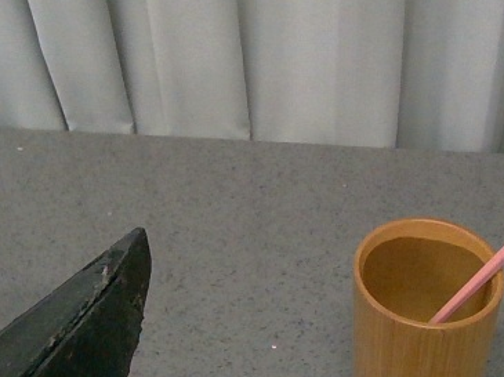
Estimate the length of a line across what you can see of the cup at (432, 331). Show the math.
True size ≈ 7.6 cm
Endpoints: (354, 330), (494, 332)
Size in pixels = √((494 - 354)² + (332 - 330)²) = 140 px
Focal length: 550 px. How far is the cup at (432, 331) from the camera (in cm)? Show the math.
Depth = focal length × true size / size in pixels = 550 × 7.6 / 140 = 29.9 cm
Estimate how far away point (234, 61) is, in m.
0.603
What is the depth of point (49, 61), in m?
0.606
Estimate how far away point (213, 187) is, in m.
0.574
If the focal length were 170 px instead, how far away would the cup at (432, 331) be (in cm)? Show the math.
Depth = focal length × true size / size in pixels = 170 × 7.6 / 140 = 9.2 cm
